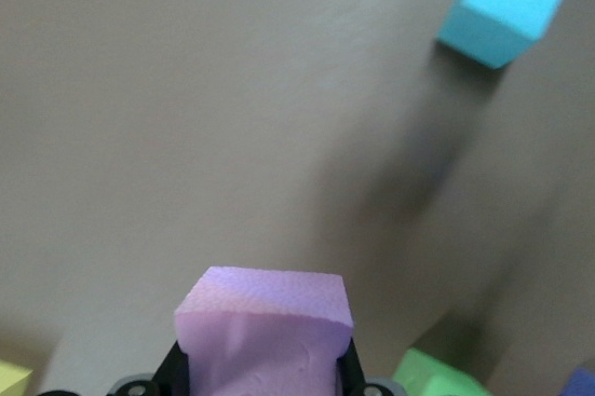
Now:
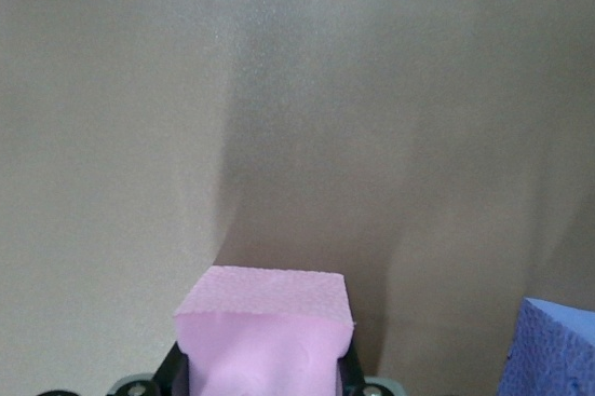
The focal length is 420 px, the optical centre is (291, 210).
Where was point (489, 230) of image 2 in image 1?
[575, 326]
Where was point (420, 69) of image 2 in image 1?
[571, 239]
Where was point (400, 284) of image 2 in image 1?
[524, 336]
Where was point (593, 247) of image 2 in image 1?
out of view
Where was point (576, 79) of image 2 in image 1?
out of view
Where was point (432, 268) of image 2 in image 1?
[542, 334]
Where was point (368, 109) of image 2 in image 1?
[542, 247]
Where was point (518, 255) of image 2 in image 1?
[584, 343]
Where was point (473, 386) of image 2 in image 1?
out of view
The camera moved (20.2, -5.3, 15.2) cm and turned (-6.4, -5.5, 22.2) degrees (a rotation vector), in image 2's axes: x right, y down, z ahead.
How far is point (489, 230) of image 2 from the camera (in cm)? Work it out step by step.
In image 1: (575, 326)
Lens distortion: small
Without the rotation = (575, 326) rotated by (6.4, 5.5, -22.2) degrees = (650, 154)
Disparity in x = 650 - 489 = 161 px
Pixels from centre = 650 - 291 = 359 px
Depth = (focal length * move right - pixels from centre * move ahead) / disparity = (420 * 20.2 - 359 * 15.2) / 161 = (8484 - 5456.8) / 161 = 3027.2 / 161 = 18.8 cm
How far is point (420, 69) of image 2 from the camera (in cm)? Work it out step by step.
In image 1: (571, 239)
Lens distortion: small
Without the rotation = (571, 239) rotated by (6.4, 5.5, -22.2) degrees = (617, 68)
Disparity in x = 617 - 420 = 197 px
Pixels from centre = 617 - 291 = 326 px
Depth = (focal length * move right - pixels from centre * move ahead) / disparity = (420 * 20.2 - 326 * 15.2) / 197 = (8484 - 4955.2) / 197 = 3528.8 / 197 = 17.9 cm
